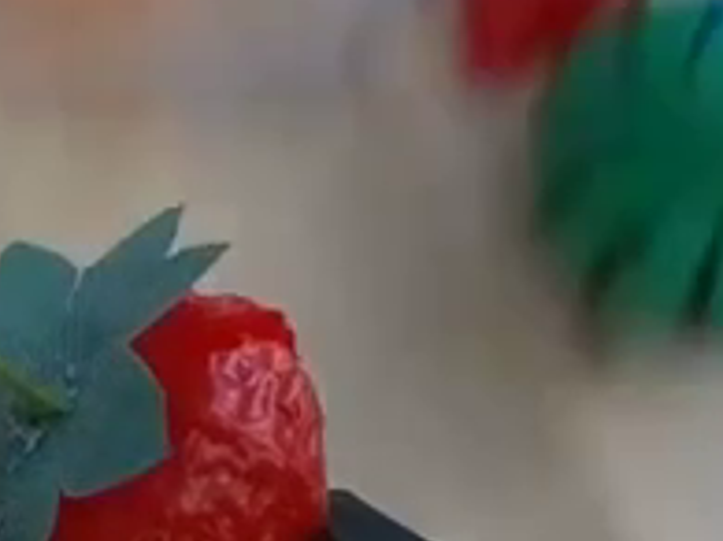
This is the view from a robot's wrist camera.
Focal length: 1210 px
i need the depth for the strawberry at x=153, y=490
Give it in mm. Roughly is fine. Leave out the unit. 94
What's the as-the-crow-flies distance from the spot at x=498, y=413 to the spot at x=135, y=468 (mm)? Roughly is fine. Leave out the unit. 141
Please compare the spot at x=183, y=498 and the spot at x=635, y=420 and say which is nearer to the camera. spot at x=183, y=498
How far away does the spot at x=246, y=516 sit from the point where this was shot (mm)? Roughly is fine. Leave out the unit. 96
